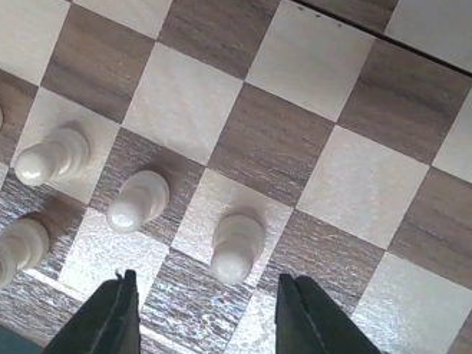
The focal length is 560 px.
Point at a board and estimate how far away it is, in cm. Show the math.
Location: (402, 182)
Endpoints: (143, 336), (289, 0)
Size in the image = √((289 - 143)² + (336 - 0)²) = 366 px
Actual size ≈ 12.0 cm
Depth = focal length · actual size / size in the image = 560 · 12.0 / 366 = 18.4 cm
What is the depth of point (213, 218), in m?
0.181
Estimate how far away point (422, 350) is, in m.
0.173
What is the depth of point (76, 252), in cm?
19.0
